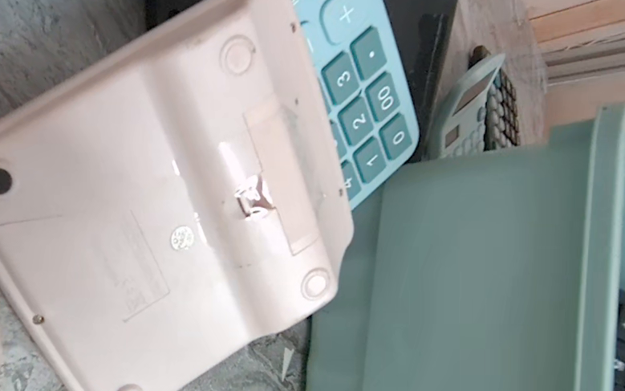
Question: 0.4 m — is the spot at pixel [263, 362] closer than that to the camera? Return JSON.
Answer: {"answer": true}

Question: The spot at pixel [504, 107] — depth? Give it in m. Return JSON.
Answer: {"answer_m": 0.599}

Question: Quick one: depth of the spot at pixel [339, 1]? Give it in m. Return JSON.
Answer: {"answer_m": 0.239}

